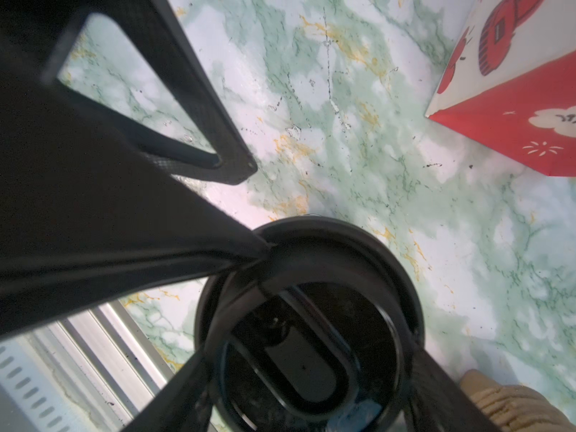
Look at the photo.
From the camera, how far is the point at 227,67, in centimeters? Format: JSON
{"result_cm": 18.7}
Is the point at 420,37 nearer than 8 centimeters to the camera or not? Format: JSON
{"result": false}
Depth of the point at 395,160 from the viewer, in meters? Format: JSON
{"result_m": 0.184}
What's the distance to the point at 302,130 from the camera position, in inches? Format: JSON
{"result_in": 7.4}
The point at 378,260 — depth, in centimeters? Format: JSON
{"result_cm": 8.8}
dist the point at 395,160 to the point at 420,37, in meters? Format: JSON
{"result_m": 0.086}
